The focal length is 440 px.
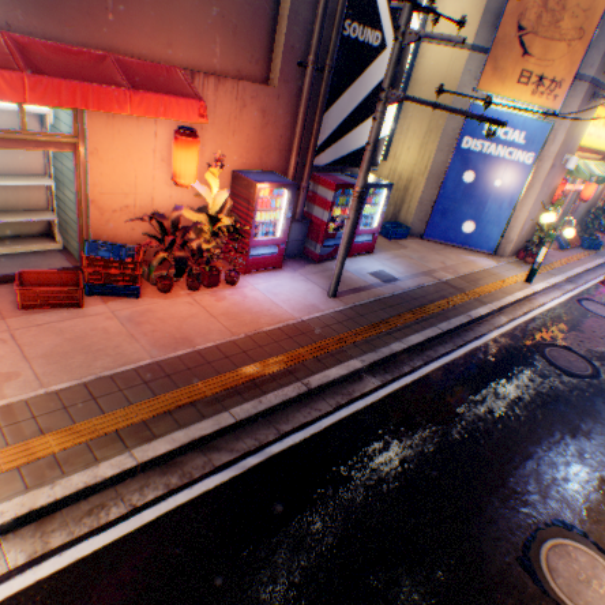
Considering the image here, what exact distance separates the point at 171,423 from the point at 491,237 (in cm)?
1317

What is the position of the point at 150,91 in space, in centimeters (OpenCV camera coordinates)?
(-231, -319, 695)

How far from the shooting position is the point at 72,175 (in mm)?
8257

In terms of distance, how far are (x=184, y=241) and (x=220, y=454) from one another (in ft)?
12.9

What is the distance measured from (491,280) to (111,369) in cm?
1113

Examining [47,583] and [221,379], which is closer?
[47,583]

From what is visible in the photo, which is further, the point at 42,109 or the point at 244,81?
the point at 244,81

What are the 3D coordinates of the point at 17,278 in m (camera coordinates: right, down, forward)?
(-4.98, -0.39, 7.83)

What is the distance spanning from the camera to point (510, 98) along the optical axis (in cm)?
1323

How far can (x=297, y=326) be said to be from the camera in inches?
333

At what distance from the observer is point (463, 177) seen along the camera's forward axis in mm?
14306

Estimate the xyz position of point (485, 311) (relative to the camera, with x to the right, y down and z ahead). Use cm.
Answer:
(471, 26, 1102)

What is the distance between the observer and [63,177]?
8672mm

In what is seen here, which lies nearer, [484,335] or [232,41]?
[232,41]

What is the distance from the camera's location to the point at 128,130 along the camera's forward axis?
775cm

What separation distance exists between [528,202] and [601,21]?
510 centimetres

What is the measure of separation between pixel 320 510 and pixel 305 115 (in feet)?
26.0

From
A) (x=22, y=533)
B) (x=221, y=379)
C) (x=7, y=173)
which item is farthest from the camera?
(x=7, y=173)

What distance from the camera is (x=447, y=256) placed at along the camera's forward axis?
47.1ft

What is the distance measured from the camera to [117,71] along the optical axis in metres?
6.73

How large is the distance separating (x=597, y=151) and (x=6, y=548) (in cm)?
2276

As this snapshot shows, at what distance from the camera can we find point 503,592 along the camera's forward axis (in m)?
4.65

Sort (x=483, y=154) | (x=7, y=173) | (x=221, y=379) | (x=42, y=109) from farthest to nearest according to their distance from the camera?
(x=483, y=154)
(x=7, y=173)
(x=42, y=109)
(x=221, y=379)
